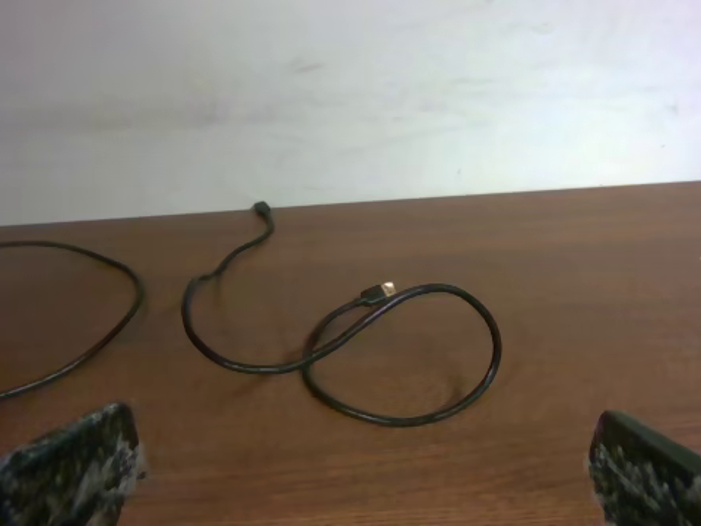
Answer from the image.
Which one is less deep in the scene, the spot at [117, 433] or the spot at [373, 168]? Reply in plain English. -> The spot at [117, 433] is closer to the camera.
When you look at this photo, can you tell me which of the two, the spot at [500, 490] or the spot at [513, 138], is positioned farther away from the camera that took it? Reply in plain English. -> The spot at [513, 138] is farther.
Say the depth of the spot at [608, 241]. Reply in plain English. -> About 19.2 inches.
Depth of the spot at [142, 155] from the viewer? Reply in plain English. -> It's roughly 23.5 inches from the lens.
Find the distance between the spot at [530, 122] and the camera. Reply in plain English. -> Around 22.6 inches.
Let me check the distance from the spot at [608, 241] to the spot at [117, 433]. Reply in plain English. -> 20.2 inches
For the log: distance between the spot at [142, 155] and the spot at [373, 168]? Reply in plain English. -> My estimate is 11.3 inches.
